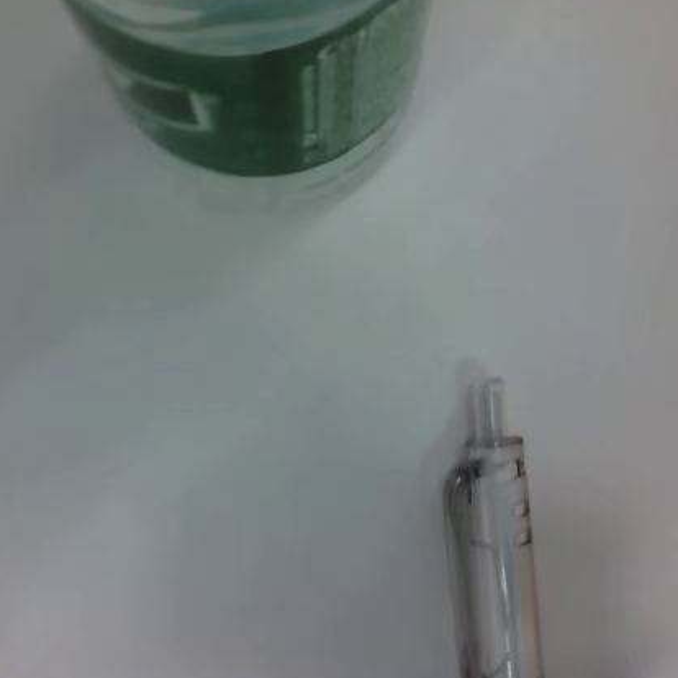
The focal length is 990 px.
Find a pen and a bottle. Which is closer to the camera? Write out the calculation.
Pen: pixel (485, 493), depth ~ 18.9 cm
Bottle: pixel (256, 30), depth ~ 12.1 cm
Comparison: 12.1 < 18.9
Closer to the camera: bottle
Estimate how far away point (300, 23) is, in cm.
12.1
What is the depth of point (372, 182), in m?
0.201
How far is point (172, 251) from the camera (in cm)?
20.1
